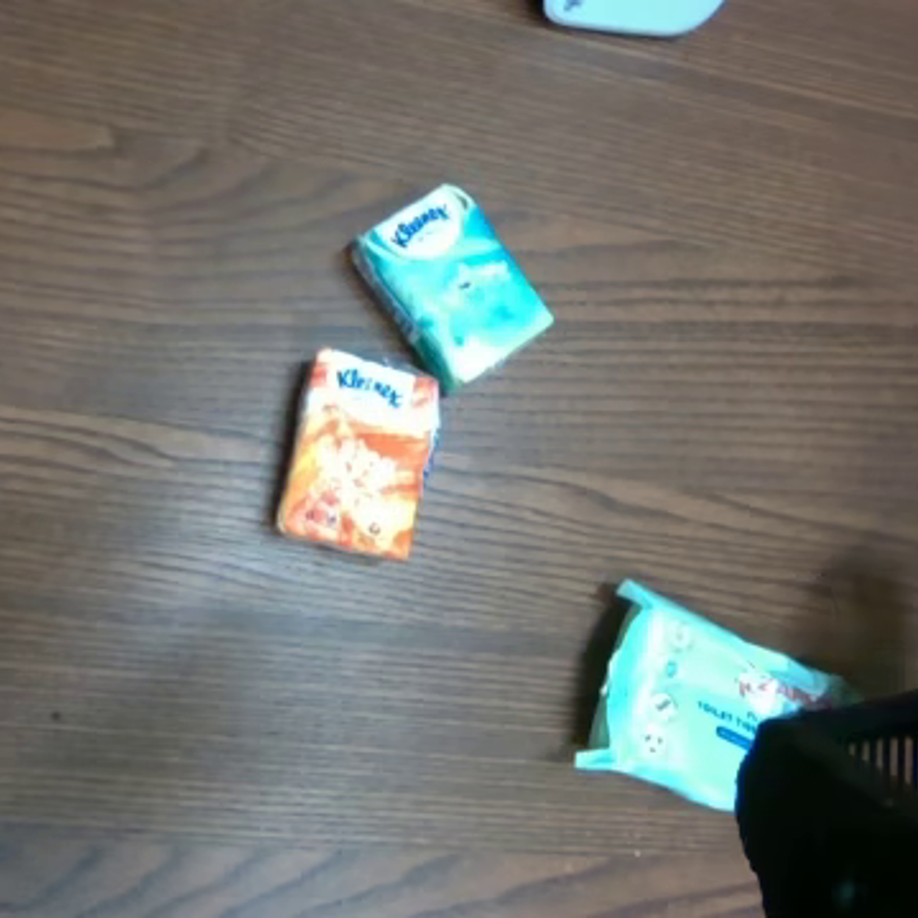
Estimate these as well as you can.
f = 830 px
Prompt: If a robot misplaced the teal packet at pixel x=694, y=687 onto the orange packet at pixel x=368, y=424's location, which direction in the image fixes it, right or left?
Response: right

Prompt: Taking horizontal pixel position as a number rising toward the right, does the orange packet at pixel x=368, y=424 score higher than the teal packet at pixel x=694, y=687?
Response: no

